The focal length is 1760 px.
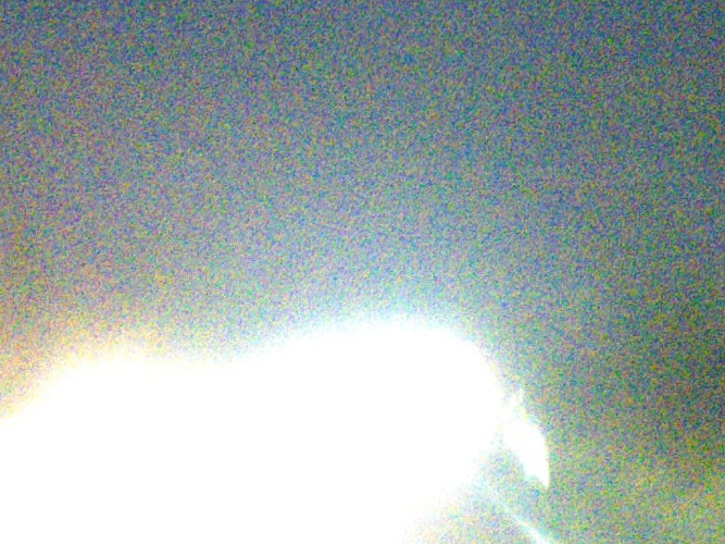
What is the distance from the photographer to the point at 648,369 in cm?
4000

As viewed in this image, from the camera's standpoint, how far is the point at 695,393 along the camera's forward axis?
37296 mm

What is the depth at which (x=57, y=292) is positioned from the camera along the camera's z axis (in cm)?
4974

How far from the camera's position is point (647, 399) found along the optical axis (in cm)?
3983

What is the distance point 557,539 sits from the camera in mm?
19459

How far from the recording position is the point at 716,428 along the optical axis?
3062 centimetres

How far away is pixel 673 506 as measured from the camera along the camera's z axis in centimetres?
2906

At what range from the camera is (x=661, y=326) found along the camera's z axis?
37224 millimetres

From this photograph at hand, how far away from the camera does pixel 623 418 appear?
3976 centimetres
